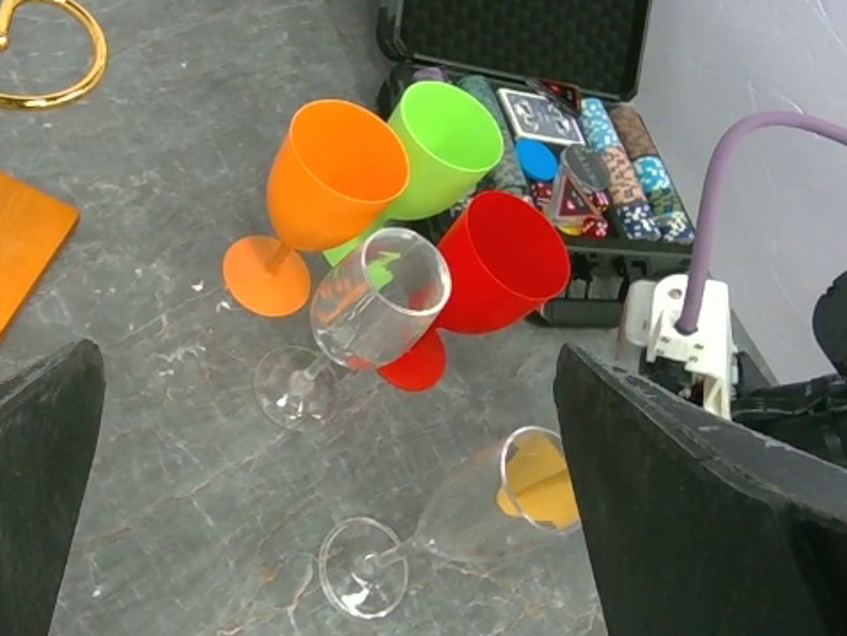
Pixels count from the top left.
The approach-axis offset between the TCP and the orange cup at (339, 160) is 31.3 centimetres.
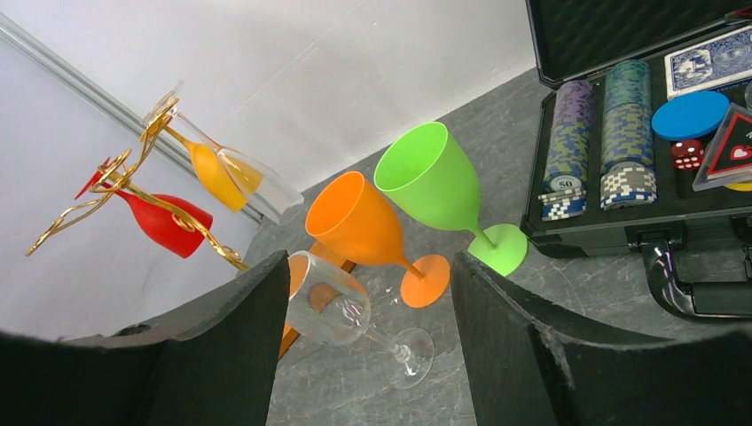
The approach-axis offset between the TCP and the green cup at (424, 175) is 14.4 centimetres.
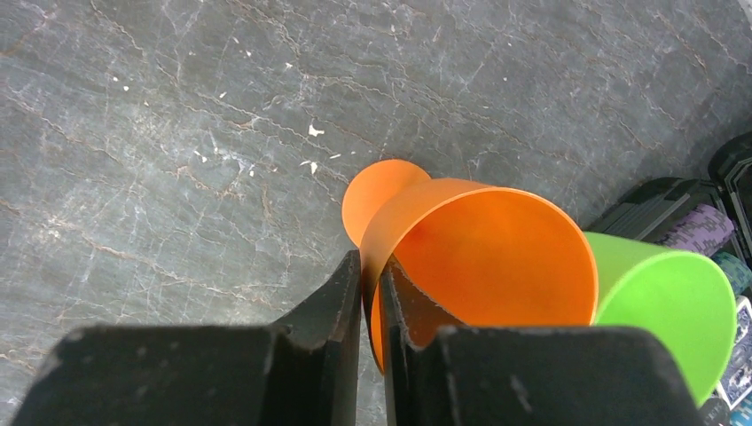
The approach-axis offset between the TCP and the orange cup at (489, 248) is 1.7 centimetres.
